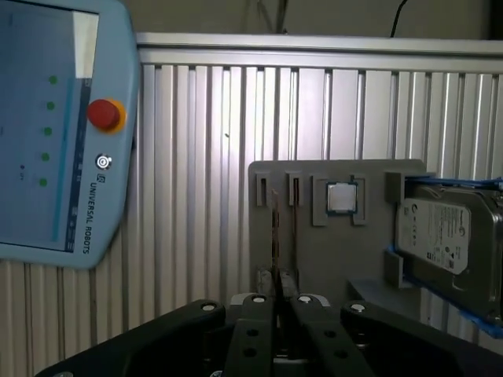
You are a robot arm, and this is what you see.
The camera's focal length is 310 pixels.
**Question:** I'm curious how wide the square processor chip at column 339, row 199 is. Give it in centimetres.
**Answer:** Around 3.2 cm across.

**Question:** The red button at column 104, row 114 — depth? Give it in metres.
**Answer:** Approximately 0.311 m.

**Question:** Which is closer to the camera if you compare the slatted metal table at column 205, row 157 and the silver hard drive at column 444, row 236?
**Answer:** Pretty sure it's the silver hard drive.

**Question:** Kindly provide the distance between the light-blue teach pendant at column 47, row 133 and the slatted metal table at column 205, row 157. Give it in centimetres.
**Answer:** Roughly 17.2 cm in a straight line.

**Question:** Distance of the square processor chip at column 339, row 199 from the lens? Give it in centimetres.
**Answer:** That's 35.3 cm.

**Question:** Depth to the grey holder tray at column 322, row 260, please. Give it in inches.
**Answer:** Depth: 14.5 in.

